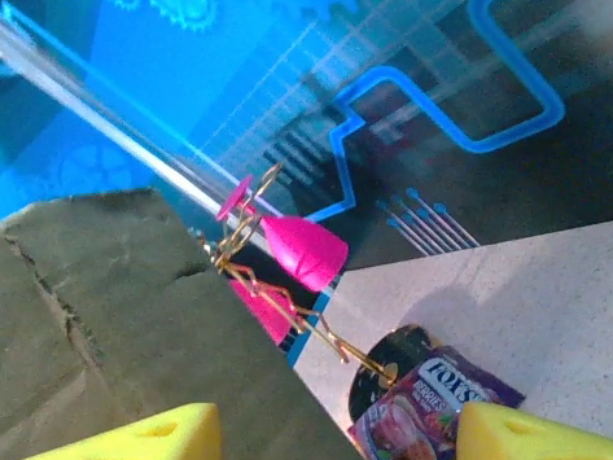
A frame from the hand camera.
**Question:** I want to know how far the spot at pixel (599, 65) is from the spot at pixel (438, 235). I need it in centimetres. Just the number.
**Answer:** 36.7

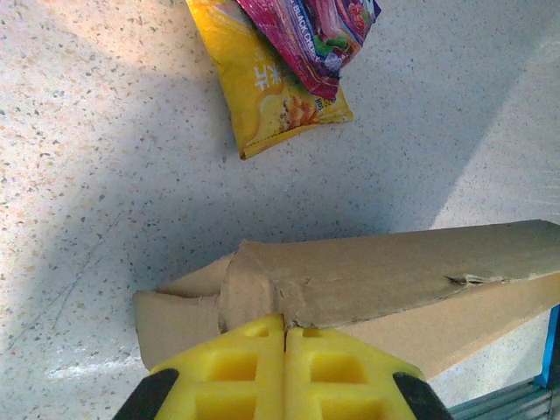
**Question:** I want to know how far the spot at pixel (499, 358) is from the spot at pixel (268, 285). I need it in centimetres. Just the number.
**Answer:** 63.6

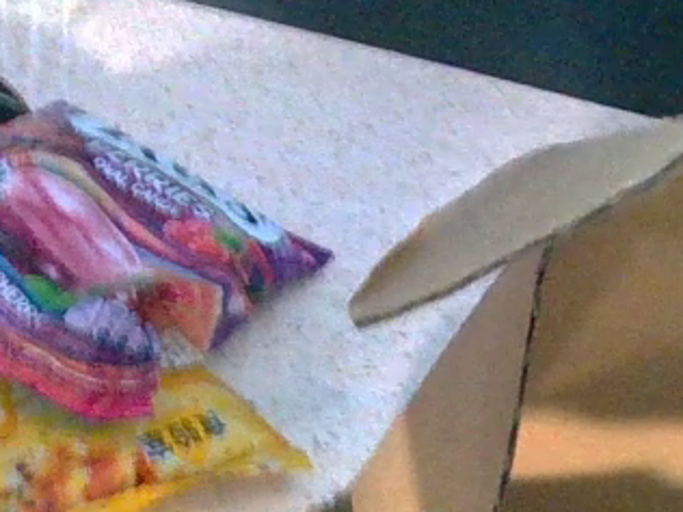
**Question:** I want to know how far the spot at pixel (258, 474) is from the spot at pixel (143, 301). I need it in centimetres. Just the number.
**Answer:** 7.2

